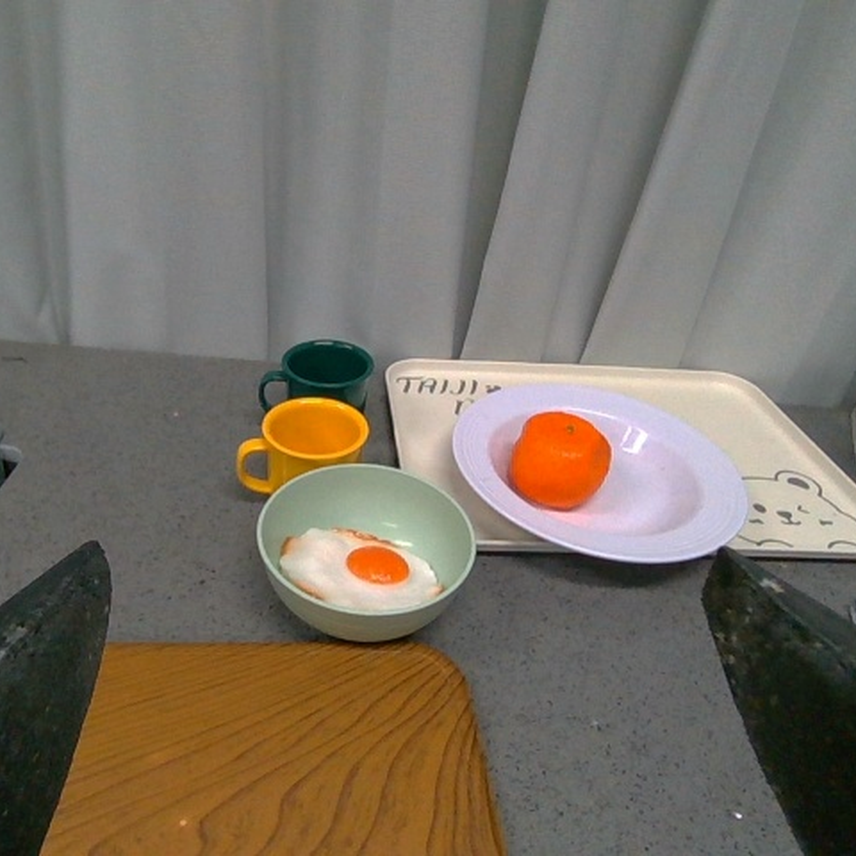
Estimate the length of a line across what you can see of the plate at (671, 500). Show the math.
Real size ≈ 22.3 cm
Opposite edges: (457, 425), (744, 521)
Size in pixels = sqrt((744 - 457)^2 + (521 - 425)^2) = 303 px
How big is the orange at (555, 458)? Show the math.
Real size ≈ 7.0 cm
Opposite edges: (515, 443), (605, 478)
Size in pixels = sqrt((605 - 515)^2 + (478 - 443)^2) = 97 px
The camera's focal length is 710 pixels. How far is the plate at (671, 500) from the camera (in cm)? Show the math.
Distance from the camera = focal length * real size / size in pixels = 710 * 22.3 / 303 = 52.3 cm
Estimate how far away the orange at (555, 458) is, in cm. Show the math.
Distance from the camera = focal length * real size / size in pixels = 710 * 7.0 / 97 = 51.2 cm
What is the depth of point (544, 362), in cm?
72.9
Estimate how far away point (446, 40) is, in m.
0.56
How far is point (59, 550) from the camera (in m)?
0.49
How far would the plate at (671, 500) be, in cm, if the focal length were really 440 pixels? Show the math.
Distance from the camera = focal length * real size / size in pixels = 440 * 22.3 / 303 = 32.4 cm
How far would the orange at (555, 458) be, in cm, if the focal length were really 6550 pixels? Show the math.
Distance from the camera = focal length * real size / size in pixels = 6550 * 7.0 / 97 = 472.7 cm
